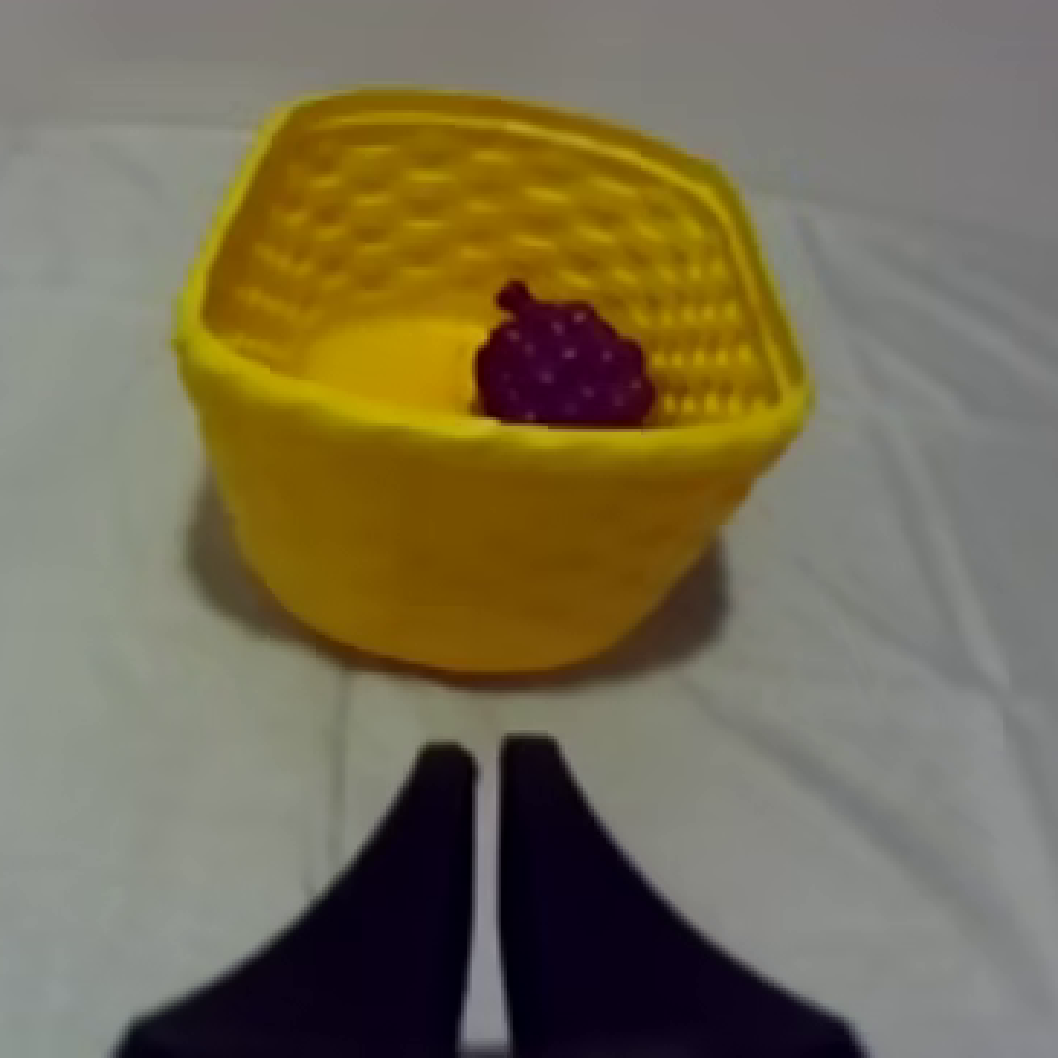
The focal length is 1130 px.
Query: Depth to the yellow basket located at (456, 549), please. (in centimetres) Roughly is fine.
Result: 30 centimetres
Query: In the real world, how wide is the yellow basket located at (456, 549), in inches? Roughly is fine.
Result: 7 inches
